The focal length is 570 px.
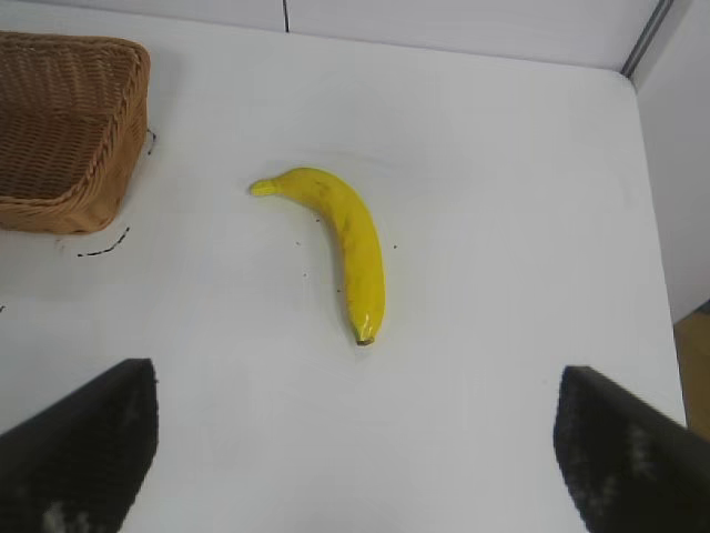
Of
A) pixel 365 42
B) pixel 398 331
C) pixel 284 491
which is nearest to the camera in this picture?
pixel 284 491

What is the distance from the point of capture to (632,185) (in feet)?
1.806

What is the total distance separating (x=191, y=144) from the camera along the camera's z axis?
0.562 m

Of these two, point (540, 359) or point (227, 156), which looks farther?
point (227, 156)

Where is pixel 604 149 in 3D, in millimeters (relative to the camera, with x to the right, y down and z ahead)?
(246, -105, 574)

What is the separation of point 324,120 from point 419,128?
98 millimetres

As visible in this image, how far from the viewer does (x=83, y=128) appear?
1.828ft

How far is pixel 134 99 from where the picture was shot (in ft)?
1.575

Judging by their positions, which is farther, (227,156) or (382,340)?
(227,156)

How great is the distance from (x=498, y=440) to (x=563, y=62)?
0.428 m

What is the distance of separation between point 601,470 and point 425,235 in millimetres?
414

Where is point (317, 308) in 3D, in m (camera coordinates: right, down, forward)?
(-0.034, 0.045, 0.473)

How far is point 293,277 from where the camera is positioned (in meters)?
0.487

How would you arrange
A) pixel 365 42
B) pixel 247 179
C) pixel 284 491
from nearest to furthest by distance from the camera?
pixel 284 491
pixel 247 179
pixel 365 42

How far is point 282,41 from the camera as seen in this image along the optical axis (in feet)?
2.122

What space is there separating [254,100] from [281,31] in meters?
0.113

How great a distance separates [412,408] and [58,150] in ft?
1.324

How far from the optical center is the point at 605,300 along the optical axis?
19.08 inches

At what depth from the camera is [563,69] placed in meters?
0.634

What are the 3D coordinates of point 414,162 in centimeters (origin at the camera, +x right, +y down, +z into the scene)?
(5.5, -9.0, 55.8)

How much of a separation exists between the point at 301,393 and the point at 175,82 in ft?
1.206

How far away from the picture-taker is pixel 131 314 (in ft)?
1.529

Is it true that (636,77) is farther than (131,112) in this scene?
Yes
